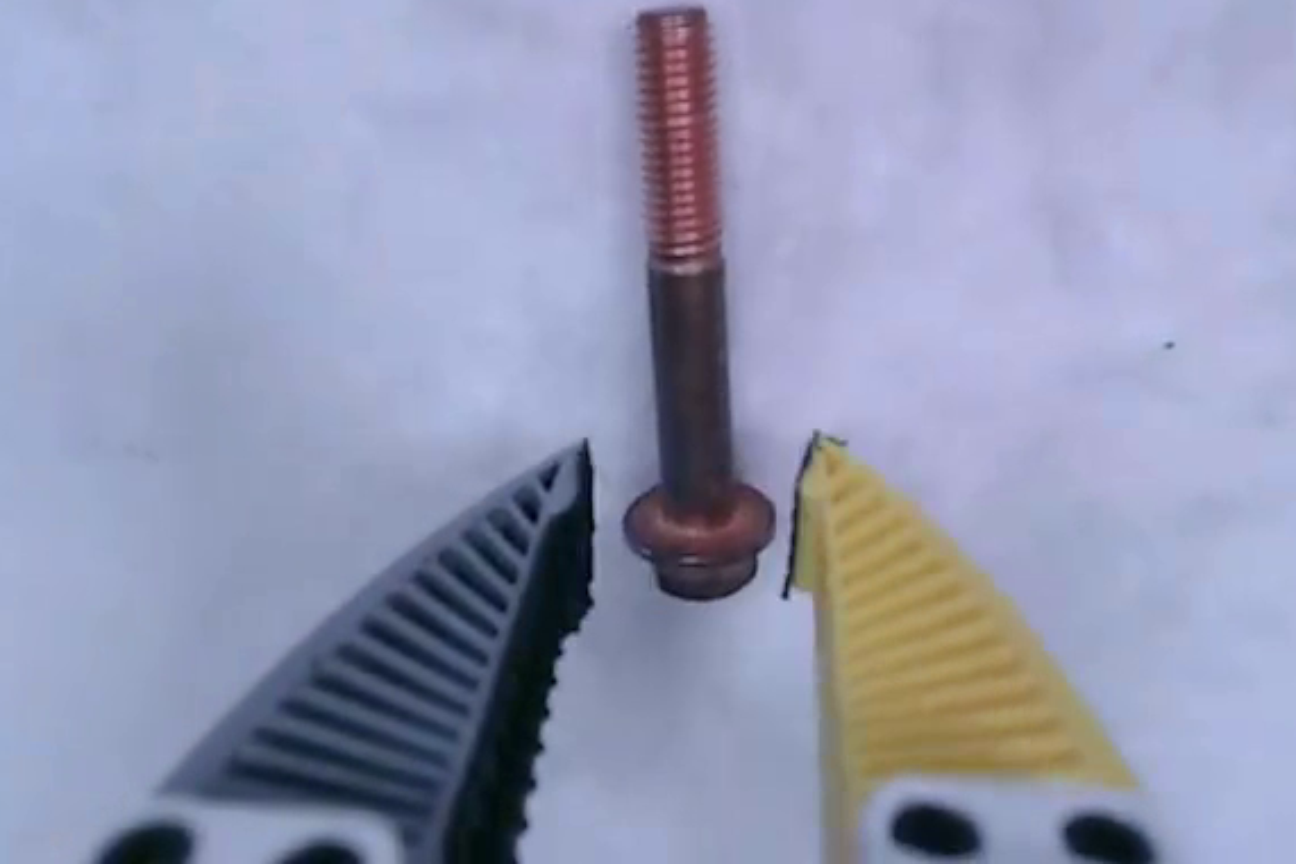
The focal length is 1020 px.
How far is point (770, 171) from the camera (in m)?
0.13
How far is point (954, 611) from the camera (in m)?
0.10
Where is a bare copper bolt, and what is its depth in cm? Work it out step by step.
Pixel: (688, 298)
Edge pixels: (699, 7), (699, 599)
Size in the image = 599 − 7 = 592 px
True size ≈ 7.8 cm
Depth = focal length × true size ÷ size in the image = 1020 × 7.8 ÷ 592 = 13.4 cm
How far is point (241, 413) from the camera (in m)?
0.15
